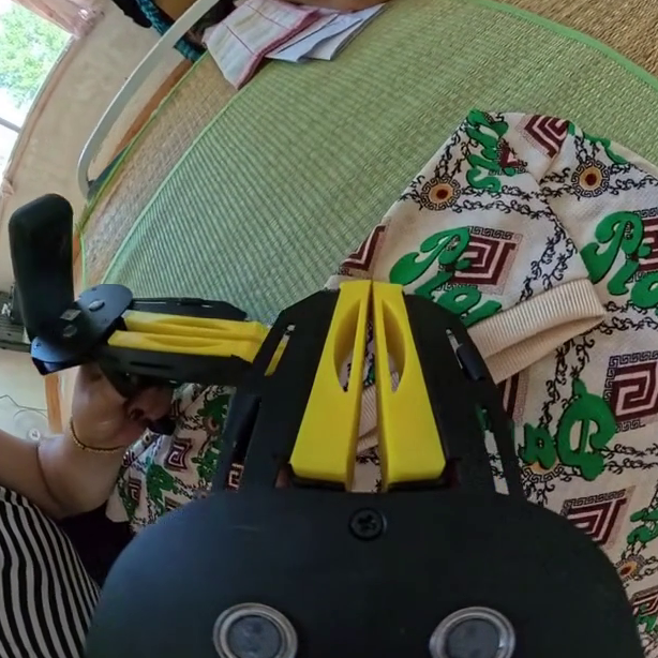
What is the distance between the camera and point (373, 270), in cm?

Its depth is about 17.9 cm.

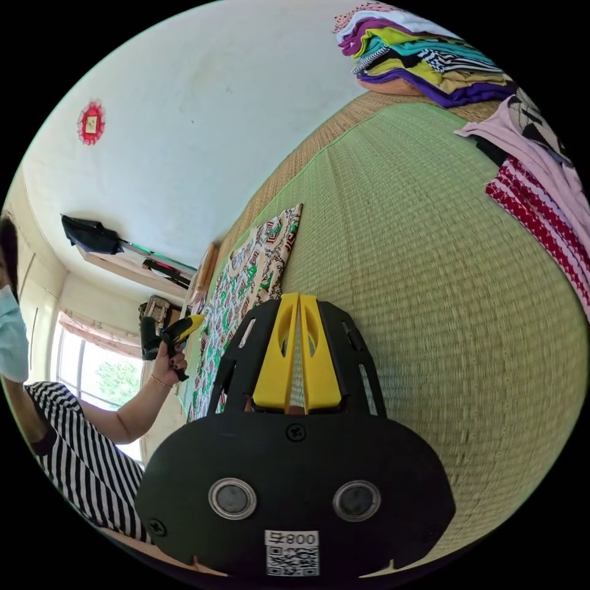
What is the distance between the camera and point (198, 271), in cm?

Its depth is about 116.1 cm.

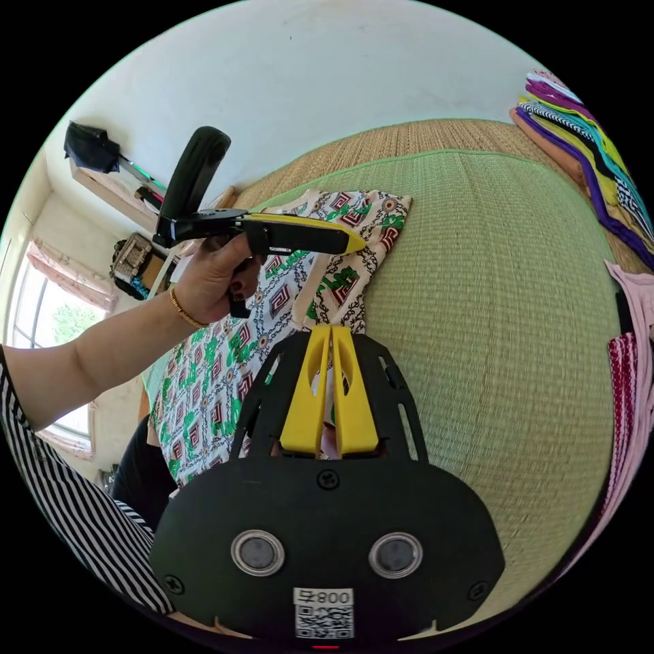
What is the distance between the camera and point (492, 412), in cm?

Its depth is about 10.5 cm.

